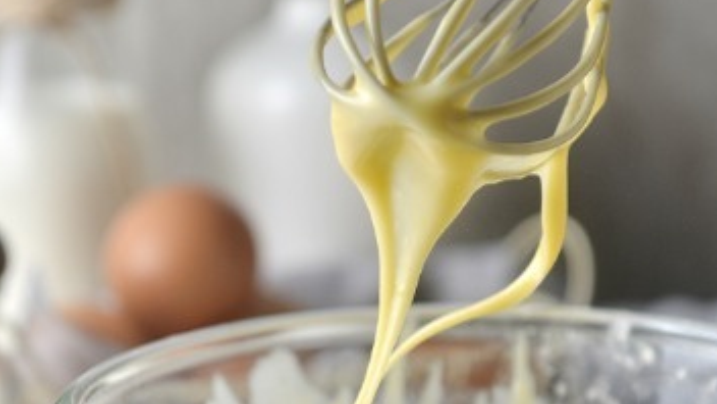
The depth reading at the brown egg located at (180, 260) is 36 inches.
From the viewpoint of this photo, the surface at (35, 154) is 41 inches away.
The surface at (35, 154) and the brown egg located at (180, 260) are 5 inches apart.
